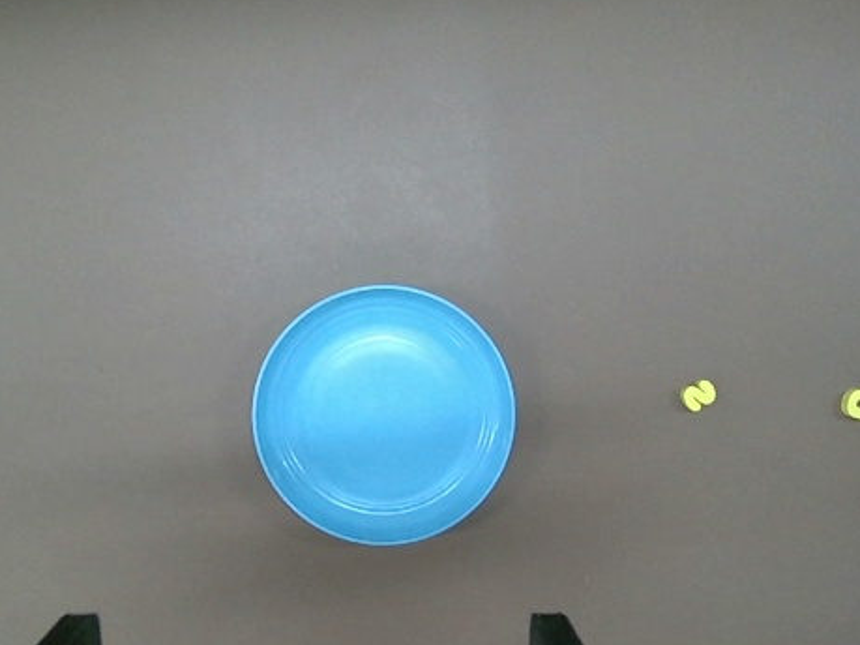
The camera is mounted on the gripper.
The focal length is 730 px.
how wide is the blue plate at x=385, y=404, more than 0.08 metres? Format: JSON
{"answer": true}

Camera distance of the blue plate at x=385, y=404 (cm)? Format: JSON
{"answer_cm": 56.4}

